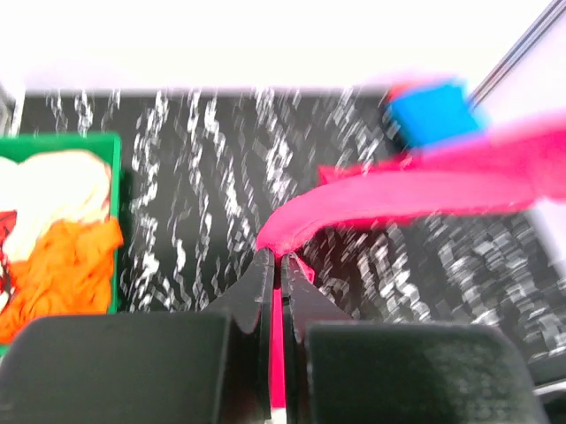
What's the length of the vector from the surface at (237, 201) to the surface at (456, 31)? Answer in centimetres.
64.8 centimeters
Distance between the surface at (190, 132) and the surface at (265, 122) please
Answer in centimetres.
17.3 centimeters
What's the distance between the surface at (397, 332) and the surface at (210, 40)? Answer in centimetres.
77.2 centimeters
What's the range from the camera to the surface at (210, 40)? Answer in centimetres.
69.3 centimeters
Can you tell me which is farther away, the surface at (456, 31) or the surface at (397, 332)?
the surface at (456, 31)
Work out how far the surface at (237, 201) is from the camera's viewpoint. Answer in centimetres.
69.2 centimeters
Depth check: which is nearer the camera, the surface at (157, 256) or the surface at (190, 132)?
the surface at (157, 256)
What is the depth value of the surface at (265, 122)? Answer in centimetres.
79.9 centimeters
